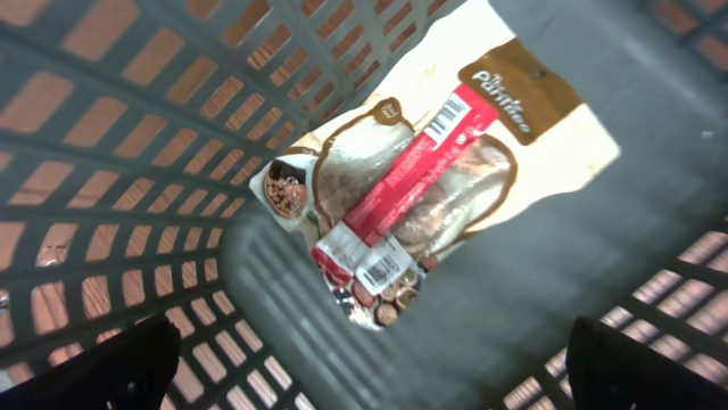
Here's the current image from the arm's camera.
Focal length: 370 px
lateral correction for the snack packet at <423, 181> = Right
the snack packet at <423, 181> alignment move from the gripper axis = Right 4.0 cm / down 2.3 cm
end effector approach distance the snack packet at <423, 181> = 16.2 cm
